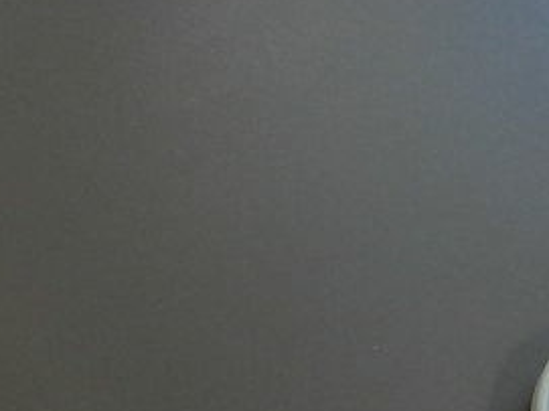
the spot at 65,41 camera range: 315 millimetres
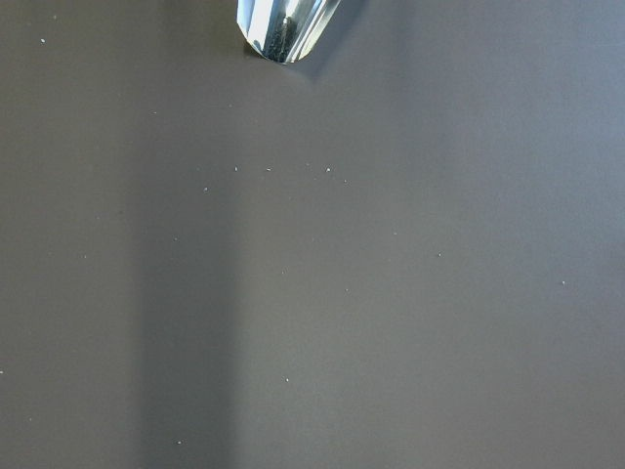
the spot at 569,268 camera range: 391 millimetres
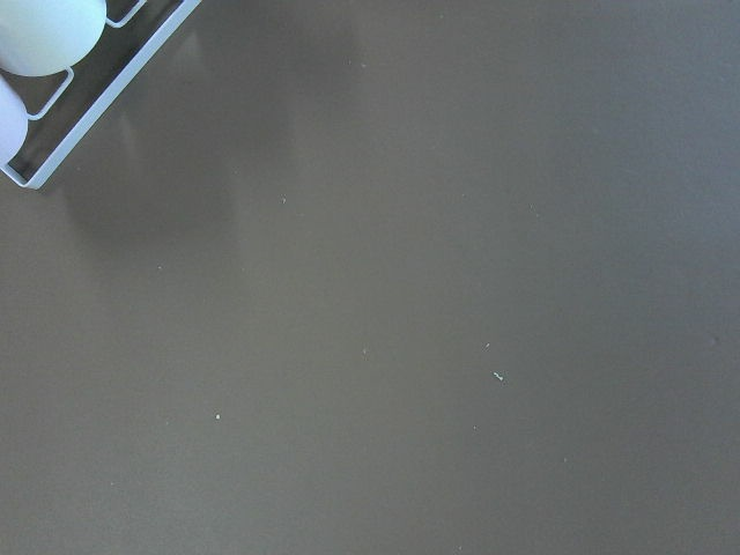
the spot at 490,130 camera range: 384 millimetres
